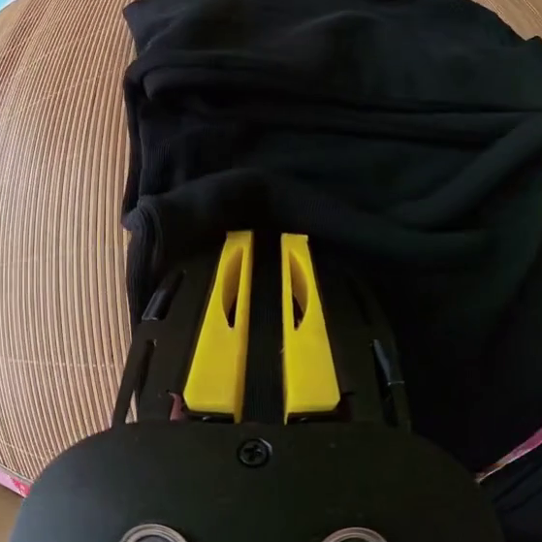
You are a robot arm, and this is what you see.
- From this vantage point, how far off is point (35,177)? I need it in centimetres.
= 20.8
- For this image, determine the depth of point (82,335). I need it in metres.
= 0.195
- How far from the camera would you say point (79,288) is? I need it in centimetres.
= 19.8
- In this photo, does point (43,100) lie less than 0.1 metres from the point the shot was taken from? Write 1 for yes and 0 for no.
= 0
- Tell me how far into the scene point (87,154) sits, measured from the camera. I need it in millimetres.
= 209
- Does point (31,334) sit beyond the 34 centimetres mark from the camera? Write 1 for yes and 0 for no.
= 0
